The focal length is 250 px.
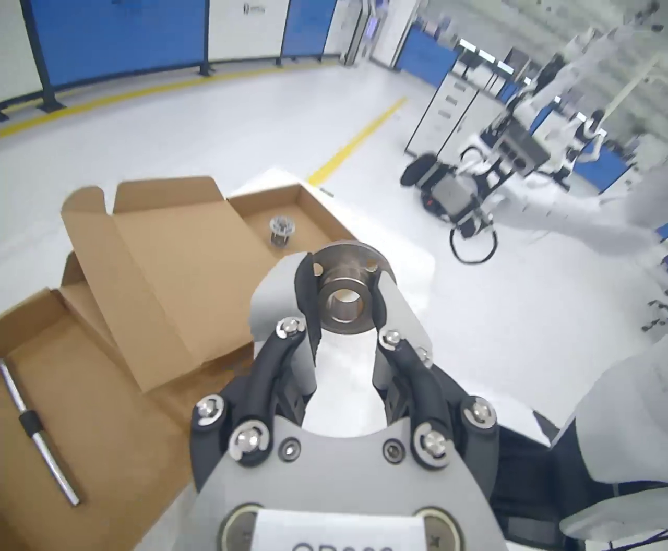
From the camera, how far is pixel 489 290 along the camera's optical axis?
1.797m

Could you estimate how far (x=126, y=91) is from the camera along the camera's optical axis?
167.9 centimetres

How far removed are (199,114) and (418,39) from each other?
4592 mm

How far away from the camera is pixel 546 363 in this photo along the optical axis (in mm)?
1551

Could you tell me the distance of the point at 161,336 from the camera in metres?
0.312

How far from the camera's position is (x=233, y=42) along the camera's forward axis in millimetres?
2218

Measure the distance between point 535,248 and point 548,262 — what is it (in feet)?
0.595

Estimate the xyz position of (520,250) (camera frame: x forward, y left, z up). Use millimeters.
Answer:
(2296, -1823, 255)

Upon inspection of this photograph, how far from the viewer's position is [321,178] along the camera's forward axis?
6.178 feet

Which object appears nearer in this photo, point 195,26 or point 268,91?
point 195,26

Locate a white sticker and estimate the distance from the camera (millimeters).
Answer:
(337, 532), 50 millimeters

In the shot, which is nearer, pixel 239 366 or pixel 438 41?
pixel 239 366

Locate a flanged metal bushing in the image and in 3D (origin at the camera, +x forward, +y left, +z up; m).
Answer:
[346,254], at (0.127, -0.009, 0.012)

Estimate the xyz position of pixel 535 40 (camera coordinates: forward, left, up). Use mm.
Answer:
(3312, -3130, 3585)

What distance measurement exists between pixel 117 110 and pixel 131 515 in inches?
87.11

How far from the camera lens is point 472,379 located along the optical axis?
51.47 inches

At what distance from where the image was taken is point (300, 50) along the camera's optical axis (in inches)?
124.35

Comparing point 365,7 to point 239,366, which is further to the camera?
point 365,7

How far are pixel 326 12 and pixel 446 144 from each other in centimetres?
260.2
